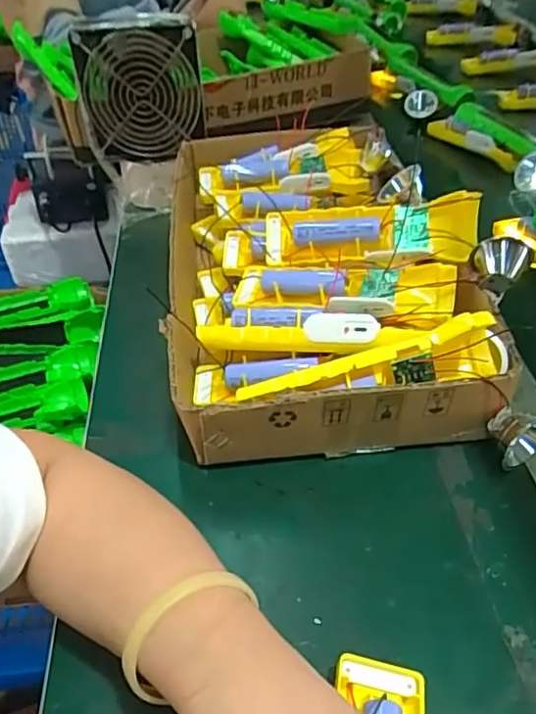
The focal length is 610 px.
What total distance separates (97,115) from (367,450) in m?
0.467

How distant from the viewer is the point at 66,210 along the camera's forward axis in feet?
3.285

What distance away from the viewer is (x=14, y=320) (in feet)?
2.367

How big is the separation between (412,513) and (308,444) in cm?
8.0

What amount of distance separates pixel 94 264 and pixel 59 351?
0.408 metres

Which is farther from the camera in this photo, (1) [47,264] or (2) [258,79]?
(1) [47,264]

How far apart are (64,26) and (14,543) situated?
3.189ft

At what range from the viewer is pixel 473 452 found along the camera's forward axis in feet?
1.342

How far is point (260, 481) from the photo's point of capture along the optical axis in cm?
39.4

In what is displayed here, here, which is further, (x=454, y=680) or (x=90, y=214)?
(x=90, y=214)

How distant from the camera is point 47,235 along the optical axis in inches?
41.11

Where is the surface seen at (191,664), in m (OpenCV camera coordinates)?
(-0.028, 0.111, 0.207)

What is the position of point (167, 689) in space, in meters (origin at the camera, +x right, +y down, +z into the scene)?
(-0.037, 0.123, 0.211)

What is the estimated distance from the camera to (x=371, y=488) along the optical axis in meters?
0.387

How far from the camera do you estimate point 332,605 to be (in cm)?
32.2

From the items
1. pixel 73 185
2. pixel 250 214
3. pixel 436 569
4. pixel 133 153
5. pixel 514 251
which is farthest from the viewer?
pixel 73 185

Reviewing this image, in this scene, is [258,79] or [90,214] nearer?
[258,79]

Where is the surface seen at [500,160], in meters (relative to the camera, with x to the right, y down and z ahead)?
(0.287, -0.239, 0.781)

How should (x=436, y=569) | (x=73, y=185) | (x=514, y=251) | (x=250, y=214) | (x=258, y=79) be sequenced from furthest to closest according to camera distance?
1. (x=73, y=185)
2. (x=258, y=79)
3. (x=250, y=214)
4. (x=514, y=251)
5. (x=436, y=569)

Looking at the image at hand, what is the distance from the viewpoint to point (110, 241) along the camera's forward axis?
1.043 m

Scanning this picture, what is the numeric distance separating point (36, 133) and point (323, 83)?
684 mm

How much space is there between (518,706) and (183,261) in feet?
1.404

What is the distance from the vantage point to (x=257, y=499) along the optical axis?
384mm
